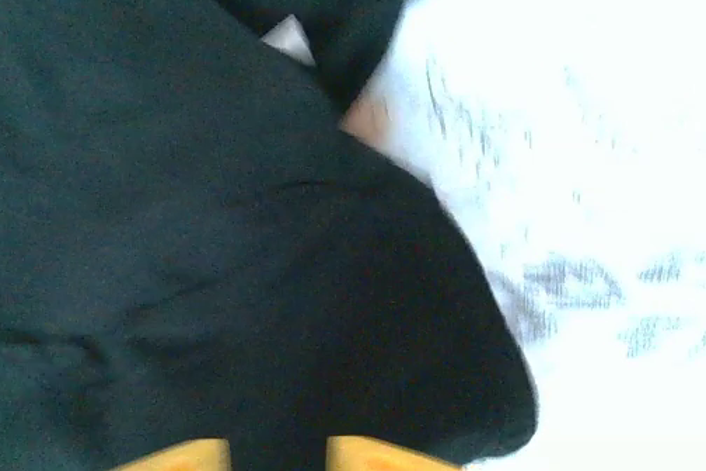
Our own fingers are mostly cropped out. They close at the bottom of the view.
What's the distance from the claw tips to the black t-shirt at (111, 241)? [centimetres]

Estimated at 13 centimetres.

